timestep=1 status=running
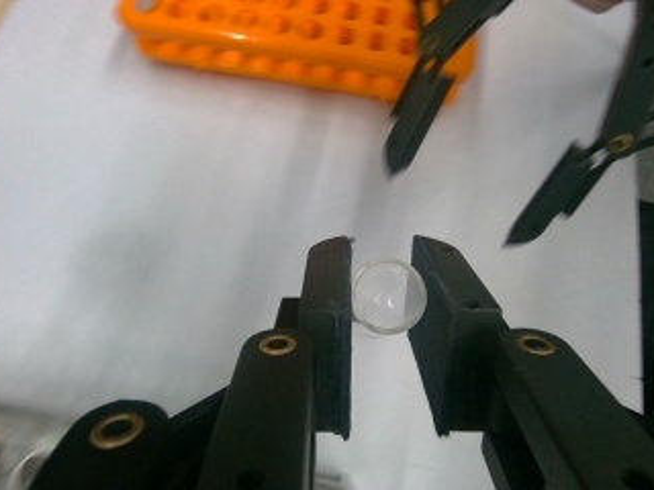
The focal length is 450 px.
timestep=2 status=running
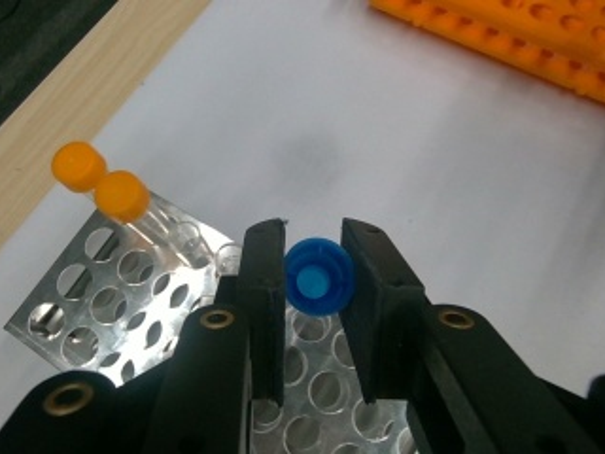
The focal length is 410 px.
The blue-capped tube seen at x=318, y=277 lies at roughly 9 cm from the camera.
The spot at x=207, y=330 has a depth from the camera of 7 cm.
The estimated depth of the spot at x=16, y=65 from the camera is 114 cm.
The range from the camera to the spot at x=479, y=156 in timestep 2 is 32 cm.
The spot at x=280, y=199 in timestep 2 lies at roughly 31 cm from the camera.
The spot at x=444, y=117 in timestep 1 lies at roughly 33 cm from the camera.
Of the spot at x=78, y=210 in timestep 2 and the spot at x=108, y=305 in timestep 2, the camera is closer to the spot at x=108, y=305 in timestep 2.
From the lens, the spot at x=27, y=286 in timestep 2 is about 28 cm away.
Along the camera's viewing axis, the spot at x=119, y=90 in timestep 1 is 34 cm out.
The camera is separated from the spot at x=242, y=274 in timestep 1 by 29 cm.
